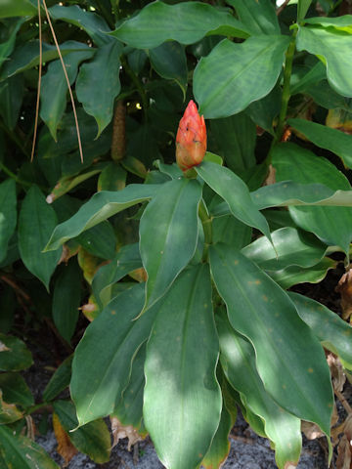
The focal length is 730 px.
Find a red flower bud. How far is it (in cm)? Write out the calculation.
Position in the image: (191, 139)
Endpoints: (186, 170), (194, 103)
Apparent size = √((194 − 186)² + (170 − 103)²) = 67 px
Real size ≈ 7.8 cm
Depth = focal length × real size ÷ apparent size = 730 × 7.8 ÷ 67 = 85.0 cm
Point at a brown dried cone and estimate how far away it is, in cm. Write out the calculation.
Position in the image: (118, 132)
Endpoints: (117, 160), (120, 100)
Apparent size = √((120 − 117)² + (160 − 100)²) = 60 px
Real size ≈ 10.0 cm
Depth = focal length × real size ÷ apparent size = 730 × 10.0 ÷ 60 = 121.7 cm
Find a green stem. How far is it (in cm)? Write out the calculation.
Position in the image: (285, 93)
Endpoints: (268, 165), (295, 27)
Apparent size = √((295 − 268)² + (165 − 27)²) = 141 px
Real size ≈ 20.1 cm
Depth = focal length × real size ÷ apparent size = 730 × 20.1 ÷ 141 = 104.1 cm
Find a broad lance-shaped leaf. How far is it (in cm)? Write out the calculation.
Position in the image: (274, 336)
Endpoints: (217, 244), (329, 434)
Apparent size = √((329 − 217)² + (434 − 244)²) = 221 px
Real size ≈ 26.6 cm
Depth = focal length × real size ÷ apparent size = 730 × 26.6 ÷ 221 = 87.9 cm
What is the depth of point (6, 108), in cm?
119.3
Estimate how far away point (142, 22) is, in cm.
97.2
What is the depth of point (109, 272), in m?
1.03
